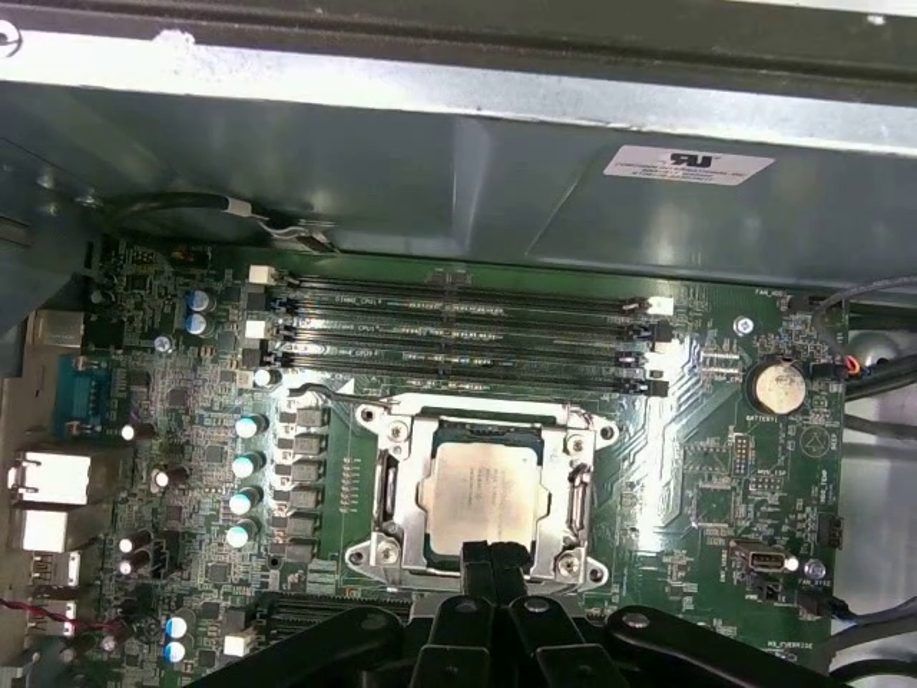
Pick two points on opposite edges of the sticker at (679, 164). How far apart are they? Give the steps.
Physical size ≈ 3.0 cm
Opposite edges: (611, 159), (756, 171)
Size in pixels = √((756 - 611)² + (171 - 159)²) = 145 px
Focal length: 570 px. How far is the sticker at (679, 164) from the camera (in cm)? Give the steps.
Distance = focal length · physical size / size in pixels = 570 · 3.0 / 145 = 11.8 cm
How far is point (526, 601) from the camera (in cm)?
11.7
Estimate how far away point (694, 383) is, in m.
0.225
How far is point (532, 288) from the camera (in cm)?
22.4
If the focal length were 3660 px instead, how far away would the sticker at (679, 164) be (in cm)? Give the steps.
Distance = focal length · physical size / size in pixels = 3660 · 3.0 / 145 = 75.7 cm
